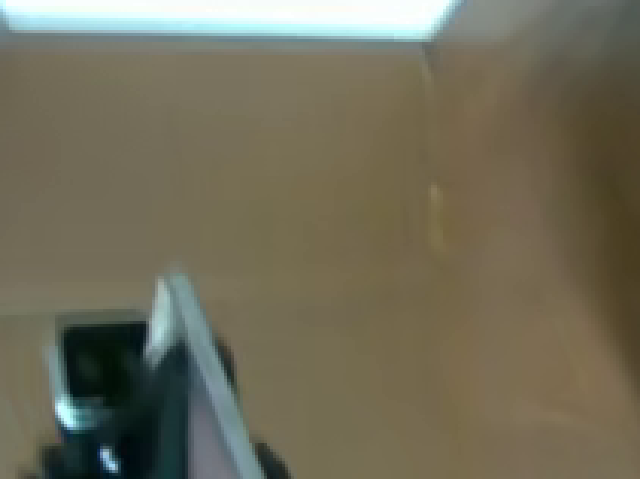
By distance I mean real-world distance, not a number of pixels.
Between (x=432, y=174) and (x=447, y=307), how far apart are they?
12.1cm

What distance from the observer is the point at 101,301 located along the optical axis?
0.85 metres

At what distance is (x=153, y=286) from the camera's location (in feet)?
2.81

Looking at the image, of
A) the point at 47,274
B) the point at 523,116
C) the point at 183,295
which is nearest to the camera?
the point at 183,295

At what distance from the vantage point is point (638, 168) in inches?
20.98

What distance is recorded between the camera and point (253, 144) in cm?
88.3

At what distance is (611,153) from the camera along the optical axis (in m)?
0.57

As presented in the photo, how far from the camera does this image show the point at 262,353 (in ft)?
2.82

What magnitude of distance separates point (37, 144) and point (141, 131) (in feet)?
0.26

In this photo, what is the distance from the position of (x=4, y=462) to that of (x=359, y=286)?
0.31m

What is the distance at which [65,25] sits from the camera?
2.872 ft

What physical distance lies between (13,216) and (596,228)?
18.87 inches

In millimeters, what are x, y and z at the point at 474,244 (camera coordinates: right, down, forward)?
(130, 3, 823)

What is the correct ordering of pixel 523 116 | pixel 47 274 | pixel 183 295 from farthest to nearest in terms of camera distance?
pixel 47 274 → pixel 523 116 → pixel 183 295

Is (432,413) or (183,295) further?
(432,413)

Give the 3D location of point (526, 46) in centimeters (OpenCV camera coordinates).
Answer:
(14.6, -13.6, 69.6)

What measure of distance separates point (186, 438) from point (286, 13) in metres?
0.57

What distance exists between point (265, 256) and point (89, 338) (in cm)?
42.8

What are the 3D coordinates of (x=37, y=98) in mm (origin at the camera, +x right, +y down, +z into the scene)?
(-217, -109, 865)

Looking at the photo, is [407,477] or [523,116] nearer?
[523,116]

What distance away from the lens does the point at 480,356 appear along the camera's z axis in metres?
0.82

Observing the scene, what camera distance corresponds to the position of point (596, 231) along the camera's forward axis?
0.59 m
